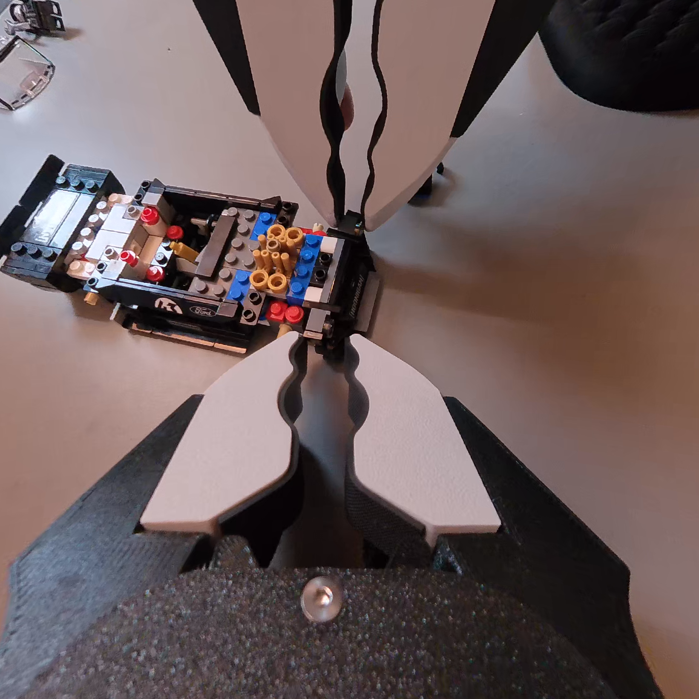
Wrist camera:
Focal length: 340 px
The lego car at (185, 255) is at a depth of 155 millimeters.
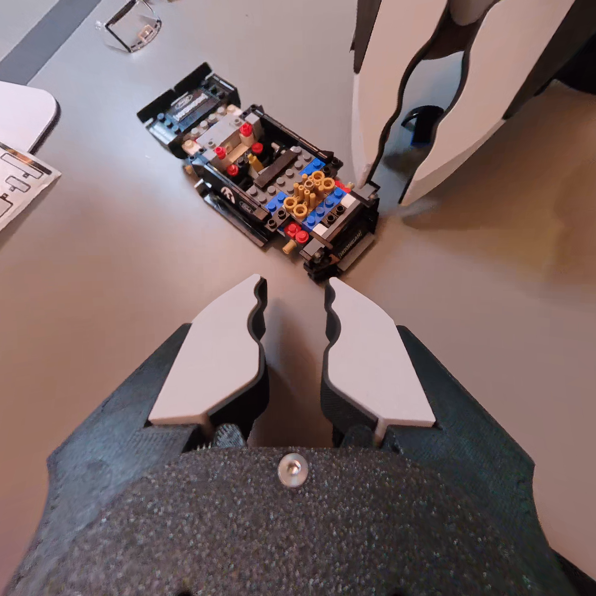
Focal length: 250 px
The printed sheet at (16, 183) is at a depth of 187 millimeters.
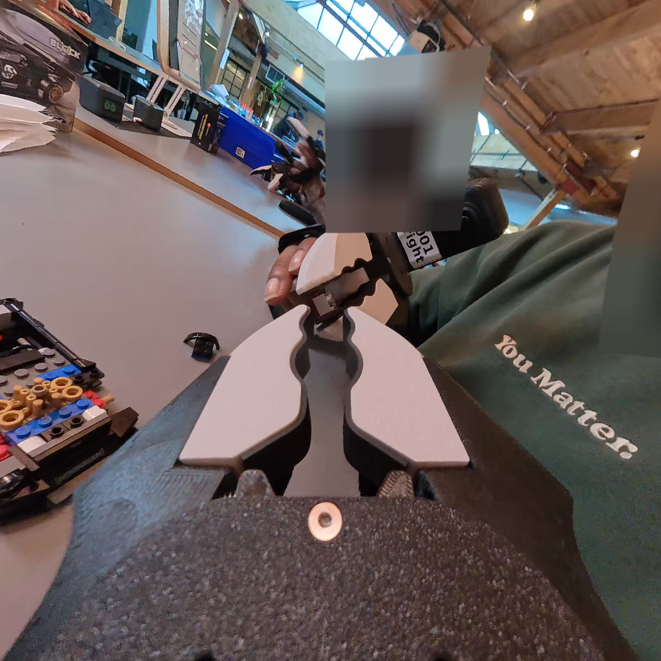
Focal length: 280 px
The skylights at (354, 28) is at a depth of 4831 millimeters.
